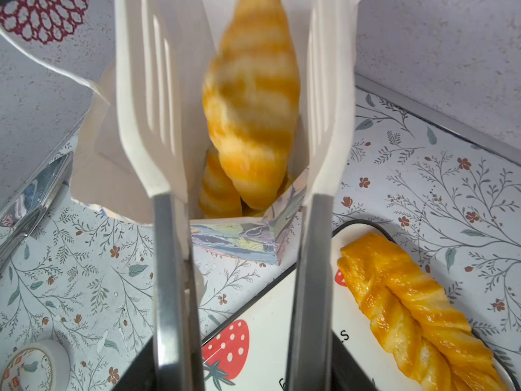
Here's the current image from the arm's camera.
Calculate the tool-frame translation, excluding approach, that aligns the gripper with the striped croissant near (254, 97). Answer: 0.5 cm right, 6.4 cm up
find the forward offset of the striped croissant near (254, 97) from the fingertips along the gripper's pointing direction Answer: 11.4 cm
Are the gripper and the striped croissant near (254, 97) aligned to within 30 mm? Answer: no
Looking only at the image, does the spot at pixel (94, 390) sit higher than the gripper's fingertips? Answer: no
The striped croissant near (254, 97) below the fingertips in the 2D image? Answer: no
